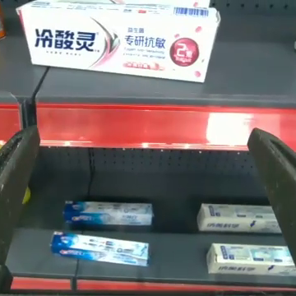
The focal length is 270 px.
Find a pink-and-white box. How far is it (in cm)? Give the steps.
Pixel: (122, 40)
Opposite edges: (22, 25), (212, 45)
Size in the image = sqrt((212 - 22)^2 + (45 - 25)^2) = 191 px
Physical size: about 18.6 cm
Depth = focal length * physical size / size in the image = 270 * 18.6 / 191 = 26.3 cm
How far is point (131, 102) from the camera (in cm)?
24.7
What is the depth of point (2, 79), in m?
0.266
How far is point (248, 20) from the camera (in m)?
0.437
